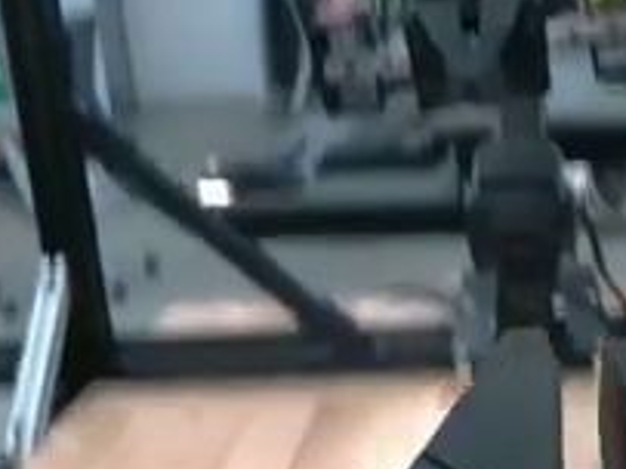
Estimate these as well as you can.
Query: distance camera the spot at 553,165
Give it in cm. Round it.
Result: 74
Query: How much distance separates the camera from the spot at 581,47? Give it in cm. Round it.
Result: 53
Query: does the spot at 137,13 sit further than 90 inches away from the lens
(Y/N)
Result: Y.
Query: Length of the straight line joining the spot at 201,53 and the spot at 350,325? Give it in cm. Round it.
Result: 447
